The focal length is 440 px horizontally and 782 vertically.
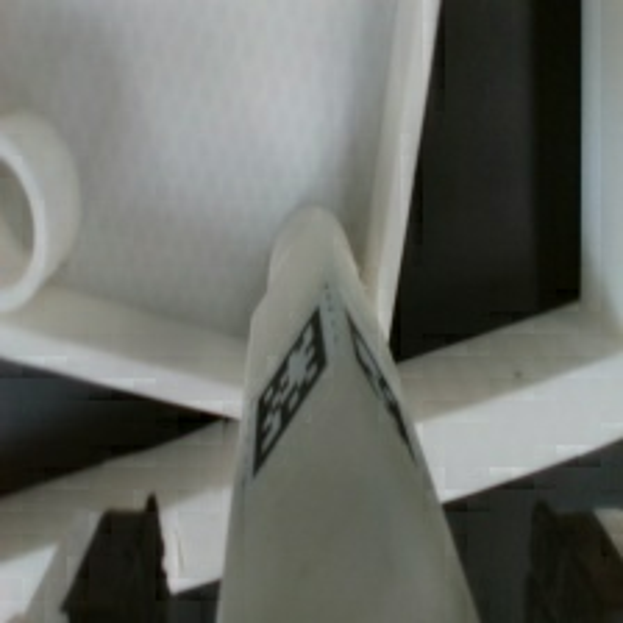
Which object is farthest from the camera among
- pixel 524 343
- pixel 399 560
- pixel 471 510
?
pixel 471 510

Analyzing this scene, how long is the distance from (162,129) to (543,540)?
0.457ft

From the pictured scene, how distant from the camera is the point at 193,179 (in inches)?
6.46

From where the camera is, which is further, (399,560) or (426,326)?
(426,326)

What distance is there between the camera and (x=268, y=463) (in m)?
0.084

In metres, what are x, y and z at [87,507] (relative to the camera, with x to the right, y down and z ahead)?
(-0.088, 0.043, 0.169)

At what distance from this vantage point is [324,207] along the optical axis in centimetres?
16.8

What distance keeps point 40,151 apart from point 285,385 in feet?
0.345

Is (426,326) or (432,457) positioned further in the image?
(426,326)

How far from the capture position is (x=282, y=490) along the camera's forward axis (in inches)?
2.97

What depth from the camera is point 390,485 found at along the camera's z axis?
6.4 centimetres

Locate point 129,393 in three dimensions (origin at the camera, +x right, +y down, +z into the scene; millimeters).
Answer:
(-76, 20, 180)

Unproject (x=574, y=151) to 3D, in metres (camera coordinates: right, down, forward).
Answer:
(0.100, -0.034, 0.171)

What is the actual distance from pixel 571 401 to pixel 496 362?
2.6cm

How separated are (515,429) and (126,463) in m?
0.153

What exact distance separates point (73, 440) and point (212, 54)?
0.351ft

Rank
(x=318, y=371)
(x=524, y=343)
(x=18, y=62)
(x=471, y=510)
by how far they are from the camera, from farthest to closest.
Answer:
(x=471, y=510), (x=524, y=343), (x=18, y=62), (x=318, y=371)

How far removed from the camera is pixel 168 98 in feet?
0.519

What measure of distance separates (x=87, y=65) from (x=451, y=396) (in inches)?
5.78

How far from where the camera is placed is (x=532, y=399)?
0.519 feet

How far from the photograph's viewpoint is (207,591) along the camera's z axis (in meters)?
0.201

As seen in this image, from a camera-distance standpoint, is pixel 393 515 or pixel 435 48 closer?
pixel 393 515

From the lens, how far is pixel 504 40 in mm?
162
